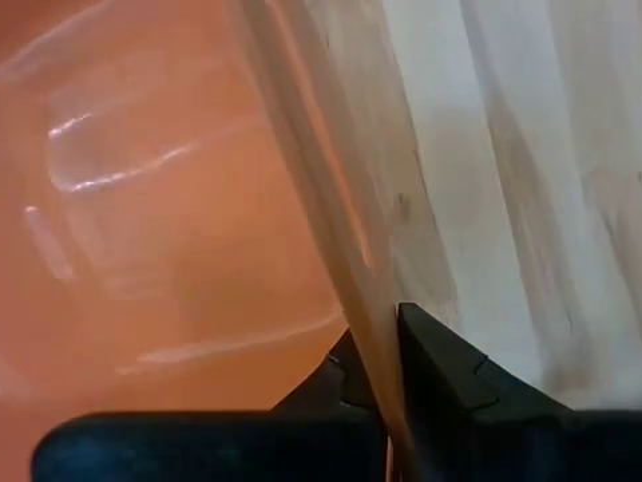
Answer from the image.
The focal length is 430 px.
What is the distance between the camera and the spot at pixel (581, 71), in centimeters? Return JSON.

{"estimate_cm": 23.9}

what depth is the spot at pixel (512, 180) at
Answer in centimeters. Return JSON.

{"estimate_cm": 26.2}

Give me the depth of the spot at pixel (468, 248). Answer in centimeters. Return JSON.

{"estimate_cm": 27.9}

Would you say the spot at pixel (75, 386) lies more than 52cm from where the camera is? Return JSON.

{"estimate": false}

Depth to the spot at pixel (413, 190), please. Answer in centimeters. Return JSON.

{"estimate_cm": 27.9}

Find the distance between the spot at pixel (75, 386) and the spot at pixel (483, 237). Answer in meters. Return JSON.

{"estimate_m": 0.252}

